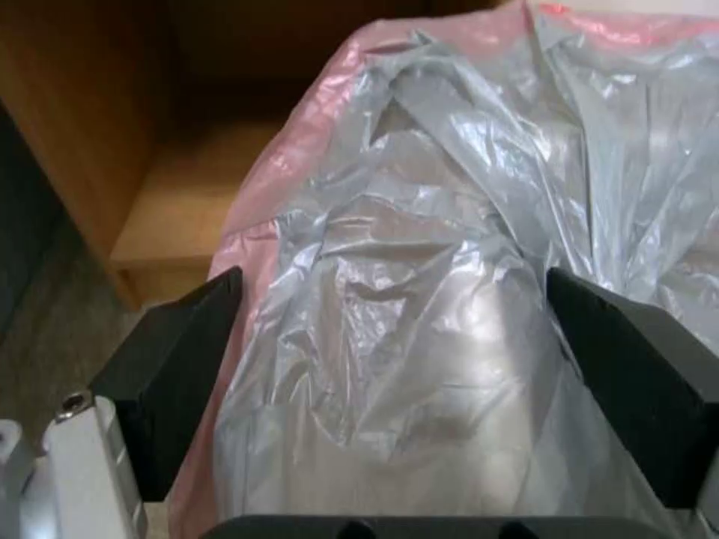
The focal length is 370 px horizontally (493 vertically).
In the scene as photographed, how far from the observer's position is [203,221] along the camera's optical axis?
1.412 feet

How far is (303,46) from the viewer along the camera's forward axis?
549mm

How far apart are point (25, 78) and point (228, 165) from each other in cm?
20.8

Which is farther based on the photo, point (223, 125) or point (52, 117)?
point (223, 125)

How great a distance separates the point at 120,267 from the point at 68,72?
0.156 m

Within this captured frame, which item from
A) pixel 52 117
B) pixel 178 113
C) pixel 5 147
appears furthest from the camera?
pixel 178 113

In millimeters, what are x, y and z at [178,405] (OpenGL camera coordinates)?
(-44, -25, -87)

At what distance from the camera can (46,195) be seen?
0.477 m

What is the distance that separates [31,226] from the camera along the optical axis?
0.458 metres

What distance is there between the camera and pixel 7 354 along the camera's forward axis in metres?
0.410

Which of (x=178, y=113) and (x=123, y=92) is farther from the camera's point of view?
(x=178, y=113)

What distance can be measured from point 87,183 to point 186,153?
0.138 m

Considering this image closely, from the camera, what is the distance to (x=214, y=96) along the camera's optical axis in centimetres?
54.8

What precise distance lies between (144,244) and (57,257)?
164 millimetres

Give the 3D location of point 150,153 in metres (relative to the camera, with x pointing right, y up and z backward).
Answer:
(-0.274, 0.114, -0.474)

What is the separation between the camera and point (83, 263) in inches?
18.60

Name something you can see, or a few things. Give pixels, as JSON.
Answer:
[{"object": "garbage bag", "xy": [419, 299]}]

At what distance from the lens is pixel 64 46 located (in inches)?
13.01
